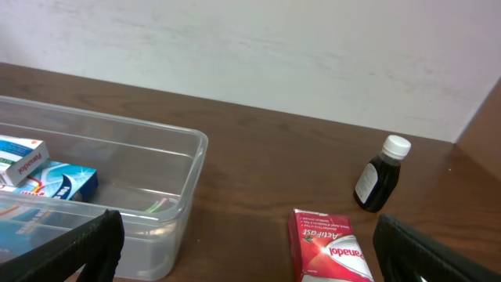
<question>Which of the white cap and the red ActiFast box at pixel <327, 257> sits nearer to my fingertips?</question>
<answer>The red ActiFast box</answer>
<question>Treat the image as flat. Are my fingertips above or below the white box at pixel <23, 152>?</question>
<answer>Below</answer>
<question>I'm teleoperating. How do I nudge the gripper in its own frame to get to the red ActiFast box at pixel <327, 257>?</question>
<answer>Right by 7.8 centimetres, down by 13.8 centimetres and forward by 10.8 centimetres</answer>
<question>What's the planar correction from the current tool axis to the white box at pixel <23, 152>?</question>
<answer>Left by 23.6 centimetres and down by 5.0 centimetres</answer>
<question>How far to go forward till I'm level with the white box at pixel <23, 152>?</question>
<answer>Roughly 16.0 centimetres</answer>
